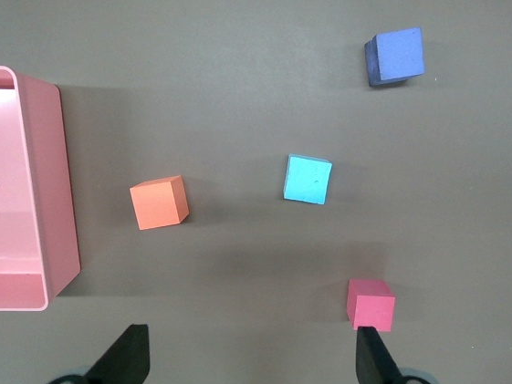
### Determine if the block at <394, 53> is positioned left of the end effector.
no

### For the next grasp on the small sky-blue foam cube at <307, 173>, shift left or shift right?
right

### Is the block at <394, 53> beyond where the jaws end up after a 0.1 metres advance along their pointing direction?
yes

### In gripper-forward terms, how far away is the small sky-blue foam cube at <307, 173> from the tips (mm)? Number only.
335

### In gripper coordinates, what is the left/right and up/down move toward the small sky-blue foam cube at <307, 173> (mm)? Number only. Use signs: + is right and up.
[52, 71]

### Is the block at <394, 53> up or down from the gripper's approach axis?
up

